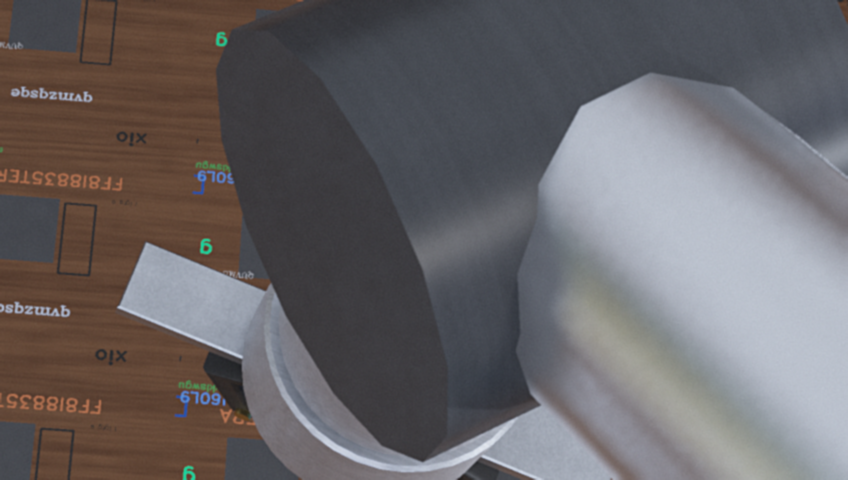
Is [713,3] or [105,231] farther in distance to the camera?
[105,231]

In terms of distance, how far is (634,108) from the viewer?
19.24 inches

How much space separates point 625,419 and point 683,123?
55 mm

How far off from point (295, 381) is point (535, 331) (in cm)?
16.7

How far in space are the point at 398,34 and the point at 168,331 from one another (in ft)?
0.708

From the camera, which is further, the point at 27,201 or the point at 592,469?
the point at 27,201

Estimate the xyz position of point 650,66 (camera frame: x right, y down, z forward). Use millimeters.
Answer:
(41, -32, 496)

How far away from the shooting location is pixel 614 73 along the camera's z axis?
19.43 inches

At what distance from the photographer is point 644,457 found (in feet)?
1.525

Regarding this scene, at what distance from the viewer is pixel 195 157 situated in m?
2.285

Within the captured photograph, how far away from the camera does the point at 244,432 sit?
84.95 inches

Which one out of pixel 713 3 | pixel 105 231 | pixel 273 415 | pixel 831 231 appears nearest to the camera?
pixel 831 231

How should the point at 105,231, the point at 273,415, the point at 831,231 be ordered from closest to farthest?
the point at 831,231 → the point at 273,415 → the point at 105,231

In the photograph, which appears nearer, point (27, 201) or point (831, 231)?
point (831, 231)

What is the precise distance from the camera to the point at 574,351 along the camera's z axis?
47.6 cm

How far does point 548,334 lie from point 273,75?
0.073 meters

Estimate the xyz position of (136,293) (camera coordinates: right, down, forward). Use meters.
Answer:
(-0.073, 0.014, 0.690)

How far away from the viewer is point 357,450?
648mm

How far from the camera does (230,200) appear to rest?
2267mm

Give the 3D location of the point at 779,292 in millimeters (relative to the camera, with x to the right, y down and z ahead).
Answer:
(59, 9, 451)

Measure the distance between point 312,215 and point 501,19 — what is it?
0.181 ft

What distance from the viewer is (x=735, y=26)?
1.649 feet

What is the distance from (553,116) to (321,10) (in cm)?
4.9
